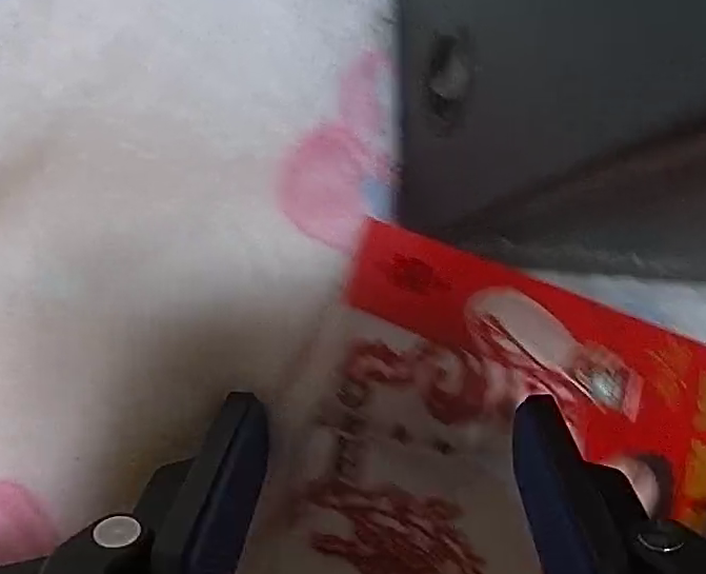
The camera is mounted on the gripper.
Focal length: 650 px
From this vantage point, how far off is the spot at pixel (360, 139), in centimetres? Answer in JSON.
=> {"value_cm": 15.4}
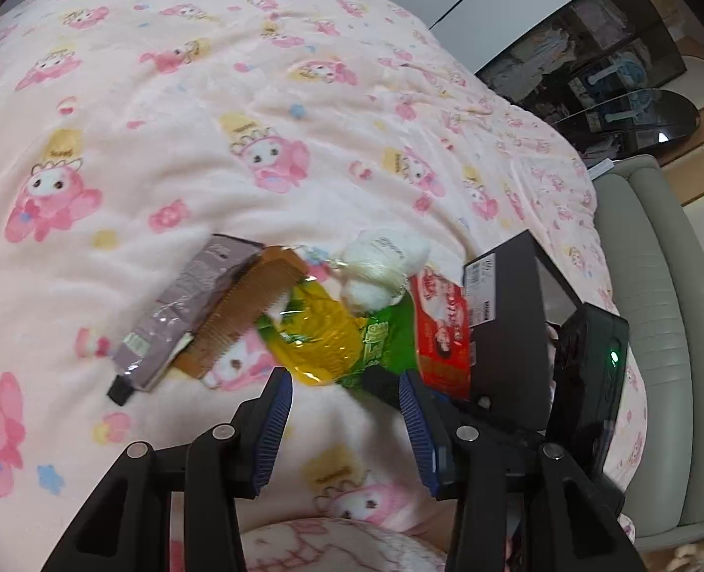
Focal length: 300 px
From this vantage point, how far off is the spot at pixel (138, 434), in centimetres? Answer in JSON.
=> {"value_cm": 12.7}
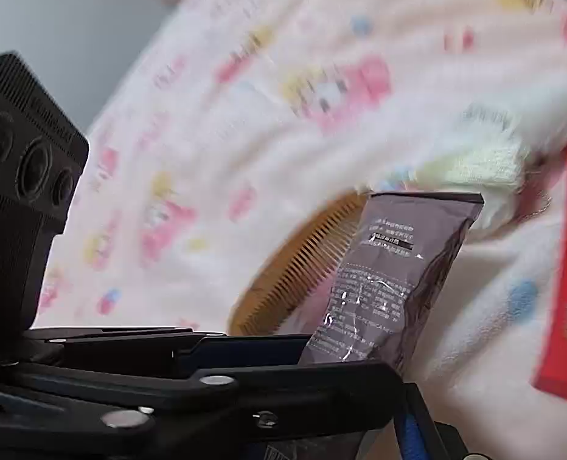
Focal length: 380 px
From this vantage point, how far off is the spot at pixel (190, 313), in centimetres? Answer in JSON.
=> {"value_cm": 27.9}
